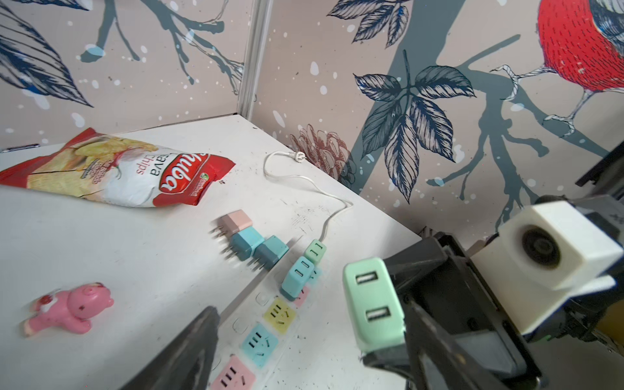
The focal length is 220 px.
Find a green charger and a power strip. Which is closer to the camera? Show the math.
Green charger: pixel (375, 312), depth: about 11.5 cm
Power strip: pixel (258, 329), depth: about 27.5 cm
Compare the depths: 11.5 < 27.5
Closer to the camera: green charger
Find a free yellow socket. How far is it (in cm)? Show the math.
Pixel: (280, 314)
Edge pixels: (269, 307), (290, 323)
Apparent span = sqrt((290 - 269)^2 + (323 - 307)^2) = 26 px
Real span: about 3.5 cm
Depth = focal length * real span / apparent span = 220 * 3.5 / 26 = 29.6 cm
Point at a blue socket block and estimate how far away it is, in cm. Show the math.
Pixel: (248, 239)
Edge pixels: (239, 231), (254, 252)
Apparent span = sqrt((254 - 239)^2 + (252 - 231)^2) = 26 px
Real span: about 4.2 cm
Depth = focal length * real span / apparent span = 220 * 4.2 / 26 = 35.5 cm
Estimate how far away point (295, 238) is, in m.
0.447
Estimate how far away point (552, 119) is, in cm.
45.0
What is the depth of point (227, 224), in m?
0.379
